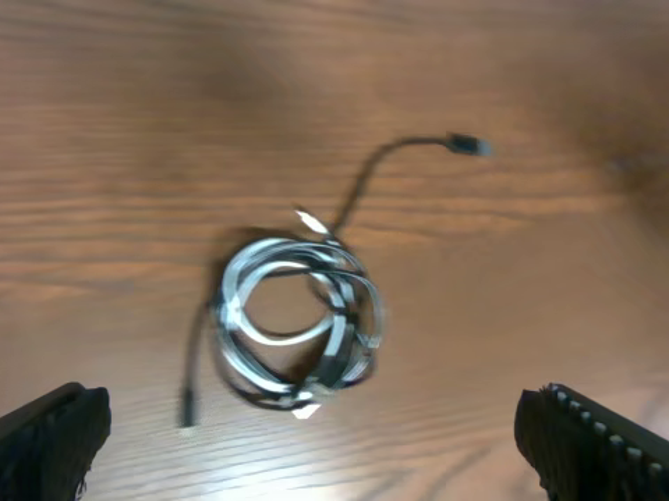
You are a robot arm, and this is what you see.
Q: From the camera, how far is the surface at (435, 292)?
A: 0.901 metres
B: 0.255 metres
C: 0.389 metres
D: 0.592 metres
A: C: 0.389 metres
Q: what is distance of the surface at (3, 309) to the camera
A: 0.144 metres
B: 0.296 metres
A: B: 0.296 metres
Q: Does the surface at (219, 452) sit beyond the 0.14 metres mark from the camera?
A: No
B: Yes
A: B: Yes
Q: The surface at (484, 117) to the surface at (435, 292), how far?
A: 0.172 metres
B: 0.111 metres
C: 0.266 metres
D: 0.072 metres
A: A: 0.172 metres
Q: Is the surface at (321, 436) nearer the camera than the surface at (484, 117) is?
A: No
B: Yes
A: B: Yes
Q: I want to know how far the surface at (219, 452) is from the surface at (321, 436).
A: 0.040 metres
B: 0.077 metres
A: B: 0.077 metres
